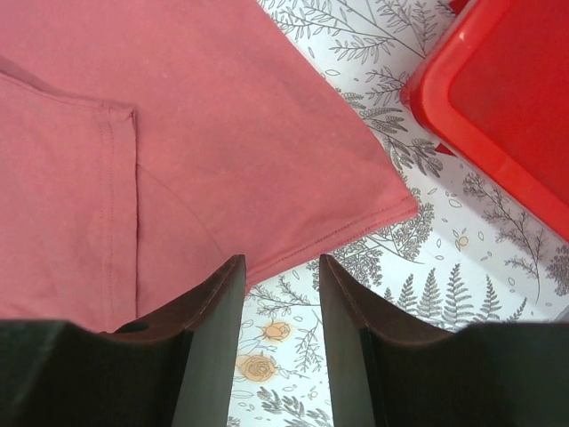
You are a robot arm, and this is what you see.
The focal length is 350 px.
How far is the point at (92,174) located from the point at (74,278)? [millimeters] 81 mm
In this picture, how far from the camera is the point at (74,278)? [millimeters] 254 mm
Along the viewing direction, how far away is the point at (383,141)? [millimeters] 240 mm
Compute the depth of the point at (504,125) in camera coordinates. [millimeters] 237 mm
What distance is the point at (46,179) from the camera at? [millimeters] 232 mm
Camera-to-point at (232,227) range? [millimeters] 251 mm
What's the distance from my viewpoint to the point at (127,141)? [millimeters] 227 mm
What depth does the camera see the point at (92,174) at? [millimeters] 232 mm
